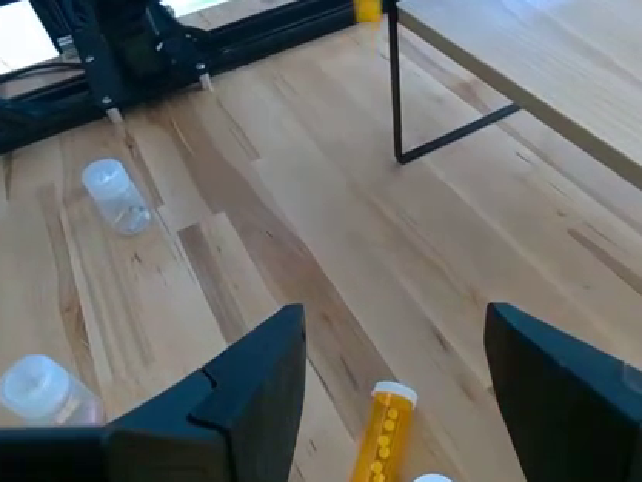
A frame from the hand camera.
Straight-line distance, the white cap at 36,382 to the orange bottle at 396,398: 0.21 m.
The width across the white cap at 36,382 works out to 0.04 m.
